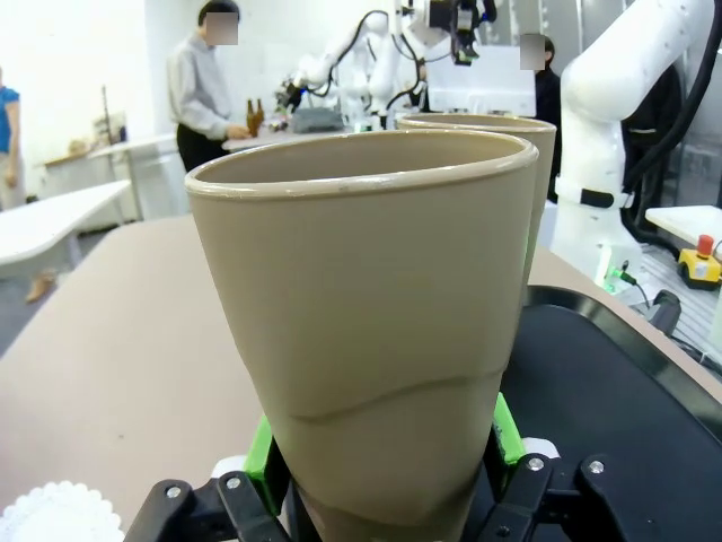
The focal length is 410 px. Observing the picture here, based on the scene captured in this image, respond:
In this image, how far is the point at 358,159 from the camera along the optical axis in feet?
0.399

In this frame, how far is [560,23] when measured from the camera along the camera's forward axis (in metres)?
3.040

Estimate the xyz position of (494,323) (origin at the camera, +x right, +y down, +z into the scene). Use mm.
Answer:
(27, 9, 79)

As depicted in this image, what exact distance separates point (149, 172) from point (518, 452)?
375.2 cm

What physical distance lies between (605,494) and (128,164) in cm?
377.3

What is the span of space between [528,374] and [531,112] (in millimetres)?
1975

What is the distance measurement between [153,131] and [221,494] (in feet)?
12.119

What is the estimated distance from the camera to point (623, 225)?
614 millimetres

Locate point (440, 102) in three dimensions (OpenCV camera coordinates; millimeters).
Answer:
(440, -952, 2077)

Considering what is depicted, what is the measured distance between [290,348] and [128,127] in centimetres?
387.5

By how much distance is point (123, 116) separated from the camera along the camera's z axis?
3076 mm

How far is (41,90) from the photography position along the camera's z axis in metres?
2.904

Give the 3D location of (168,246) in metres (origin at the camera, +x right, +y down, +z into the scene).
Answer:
(-0.256, -0.041, 0.512)

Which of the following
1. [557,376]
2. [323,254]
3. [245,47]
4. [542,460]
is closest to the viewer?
[323,254]

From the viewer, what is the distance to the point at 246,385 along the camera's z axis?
264mm

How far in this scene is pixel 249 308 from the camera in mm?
73

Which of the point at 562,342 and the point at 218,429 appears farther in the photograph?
the point at 562,342

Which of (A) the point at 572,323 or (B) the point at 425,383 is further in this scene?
(A) the point at 572,323

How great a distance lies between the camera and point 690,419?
19.1 centimetres

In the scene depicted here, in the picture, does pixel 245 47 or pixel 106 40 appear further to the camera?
pixel 245 47

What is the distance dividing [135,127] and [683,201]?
4762 millimetres

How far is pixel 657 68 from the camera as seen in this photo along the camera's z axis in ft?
1.383

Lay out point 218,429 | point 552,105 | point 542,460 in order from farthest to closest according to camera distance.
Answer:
1. point 552,105
2. point 218,429
3. point 542,460
